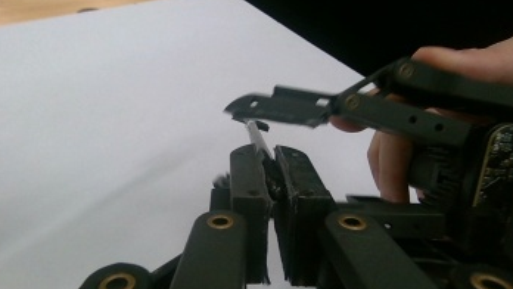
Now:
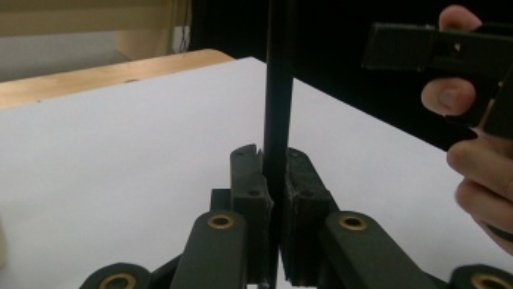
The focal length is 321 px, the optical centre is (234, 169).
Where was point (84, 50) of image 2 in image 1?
out of view
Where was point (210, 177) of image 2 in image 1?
[170, 127]
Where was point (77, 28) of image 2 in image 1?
out of view
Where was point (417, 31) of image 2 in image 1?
moved
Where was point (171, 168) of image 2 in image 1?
[129, 117]
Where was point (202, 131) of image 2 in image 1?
[164, 75]
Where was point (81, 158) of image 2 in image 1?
[28, 103]
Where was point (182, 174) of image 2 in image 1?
[140, 123]
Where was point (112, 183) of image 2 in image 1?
[64, 132]
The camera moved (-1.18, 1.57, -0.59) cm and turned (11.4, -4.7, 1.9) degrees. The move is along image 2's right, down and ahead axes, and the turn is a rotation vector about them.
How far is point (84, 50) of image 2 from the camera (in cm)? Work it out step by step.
Same point in image 1: out of view, so can't triangulate
Estimated depth ≈ 214.1 cm
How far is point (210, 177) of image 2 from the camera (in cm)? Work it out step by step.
Same point in image 1: (170, 127)
Lens distortion: small
Without the rotation = (170, 127) rotated by (-11.4, 4.7, -1.9) degrees = (197, 193)
Disparity in y = 193 - 177 = 16 px
Pixels from centre = 193 - 169 = 24 px
Depth = (focal length × move down - pixels from centre × move ahead) / disparity = (321 × 1.57 - 24 × (-0.59)) / 16 = (503.97 - (-14.16)) / 16 = 518.13 / 16 = 32.4 cm
